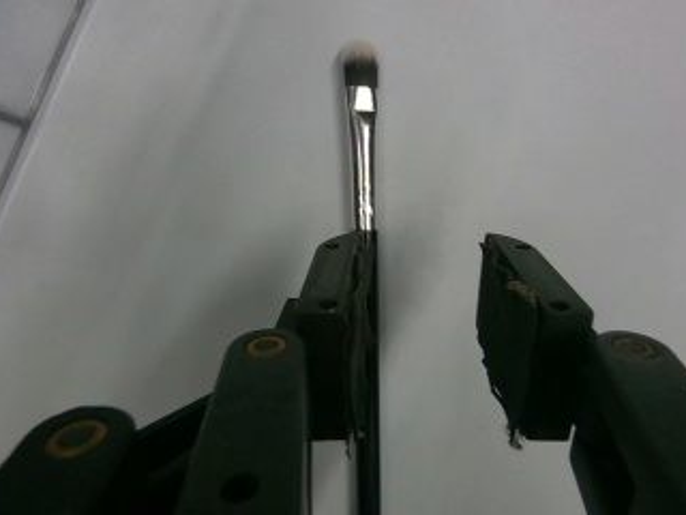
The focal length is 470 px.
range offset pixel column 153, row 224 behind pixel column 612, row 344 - 6.9cm
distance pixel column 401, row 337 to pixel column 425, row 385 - 1.6cm
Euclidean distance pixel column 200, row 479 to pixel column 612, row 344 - 6.0cm
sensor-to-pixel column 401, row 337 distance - 14.0cm
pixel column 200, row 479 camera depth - 5.1cm
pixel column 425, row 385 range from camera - 14.1cm
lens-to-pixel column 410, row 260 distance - 13.9cm
